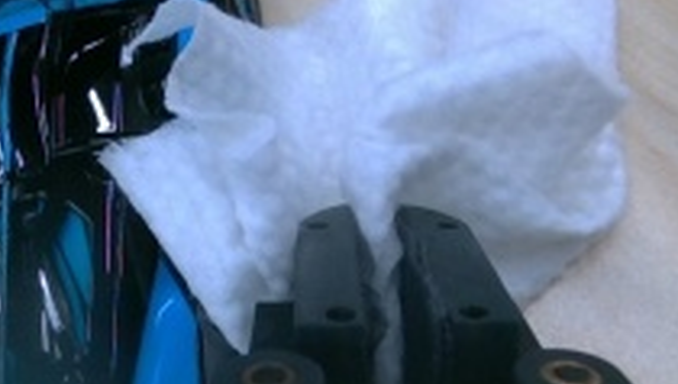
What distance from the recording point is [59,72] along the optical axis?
0.367 feet

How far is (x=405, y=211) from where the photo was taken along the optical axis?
9.1 cm

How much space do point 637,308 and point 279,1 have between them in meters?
0.091

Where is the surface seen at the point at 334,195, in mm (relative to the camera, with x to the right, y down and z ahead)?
(-1, 0, 93)

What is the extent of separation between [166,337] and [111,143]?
0.092 ft

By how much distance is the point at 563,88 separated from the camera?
9.3cm

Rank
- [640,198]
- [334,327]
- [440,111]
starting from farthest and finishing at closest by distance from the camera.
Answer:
[640,198], [440,111], [334,327]

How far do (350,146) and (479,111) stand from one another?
0.68 inches

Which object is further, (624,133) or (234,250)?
(624,133)

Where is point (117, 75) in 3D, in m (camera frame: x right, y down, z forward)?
(-0.033, -0.017, 0.103)

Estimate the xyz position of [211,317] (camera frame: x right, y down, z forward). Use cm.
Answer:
(-1.6, 1.6, 8.7)

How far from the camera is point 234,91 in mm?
97

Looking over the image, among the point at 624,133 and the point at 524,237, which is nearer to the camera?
the point at 524,237

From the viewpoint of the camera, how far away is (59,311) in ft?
0.327

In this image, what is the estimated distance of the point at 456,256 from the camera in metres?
0.081

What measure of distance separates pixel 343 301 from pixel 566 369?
0.023m

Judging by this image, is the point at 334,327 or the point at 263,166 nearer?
the point at 334,327

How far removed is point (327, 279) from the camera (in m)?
0.077

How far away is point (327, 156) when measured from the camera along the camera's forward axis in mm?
95

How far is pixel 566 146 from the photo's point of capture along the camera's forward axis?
9.7cm

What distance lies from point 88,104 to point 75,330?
1.37 inches

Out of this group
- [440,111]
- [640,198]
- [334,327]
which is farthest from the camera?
[640,198]
